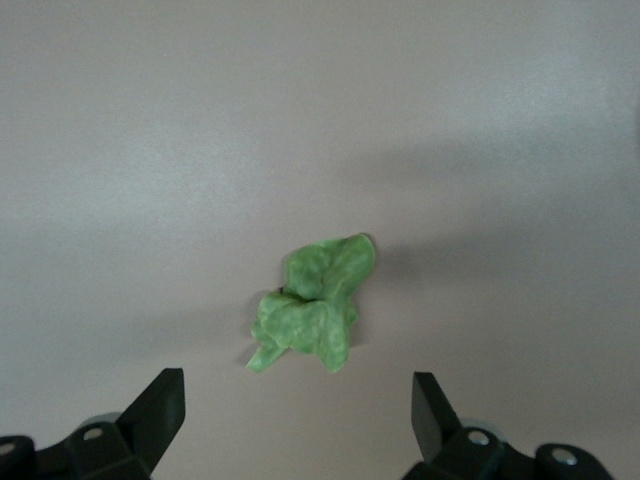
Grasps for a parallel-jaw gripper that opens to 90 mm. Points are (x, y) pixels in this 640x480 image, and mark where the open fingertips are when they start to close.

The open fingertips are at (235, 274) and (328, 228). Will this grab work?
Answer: No

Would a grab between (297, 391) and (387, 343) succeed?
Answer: No

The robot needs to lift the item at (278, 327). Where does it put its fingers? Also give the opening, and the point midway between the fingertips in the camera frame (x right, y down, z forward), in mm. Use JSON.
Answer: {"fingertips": [[253, 300], [356, 330]], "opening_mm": 89, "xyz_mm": [-15, 59, 321]}

